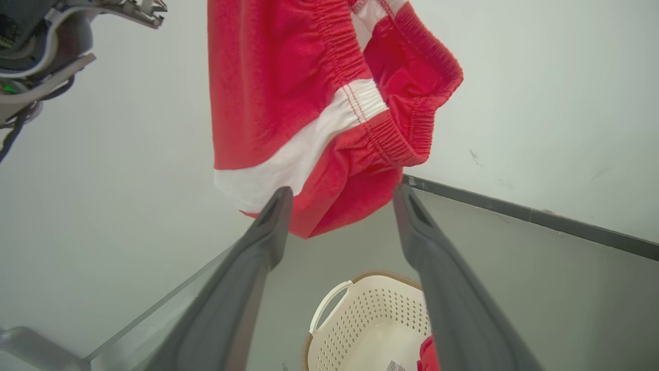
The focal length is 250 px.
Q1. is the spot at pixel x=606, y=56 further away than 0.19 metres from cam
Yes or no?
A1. Yes.

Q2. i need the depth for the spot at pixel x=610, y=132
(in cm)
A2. 47.8 centimetres.

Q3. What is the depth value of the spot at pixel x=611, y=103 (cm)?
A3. 45.4 centimetres.

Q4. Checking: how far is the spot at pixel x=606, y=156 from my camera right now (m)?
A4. 0.501 metres.

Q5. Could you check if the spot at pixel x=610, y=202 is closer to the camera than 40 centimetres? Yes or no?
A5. No.

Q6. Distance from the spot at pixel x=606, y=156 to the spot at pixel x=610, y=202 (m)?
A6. 0.109 metres.

